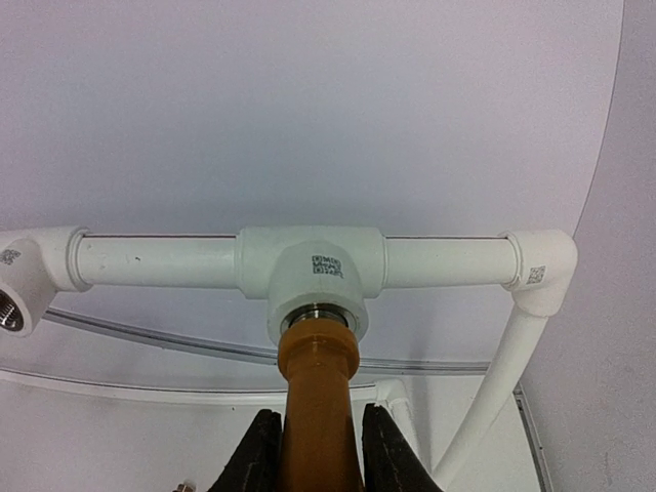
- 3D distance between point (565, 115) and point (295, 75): 363 millimeters
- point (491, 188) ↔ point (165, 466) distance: 597 millimeters
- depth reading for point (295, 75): 396 millimeters
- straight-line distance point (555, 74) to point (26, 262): 549 millimeters
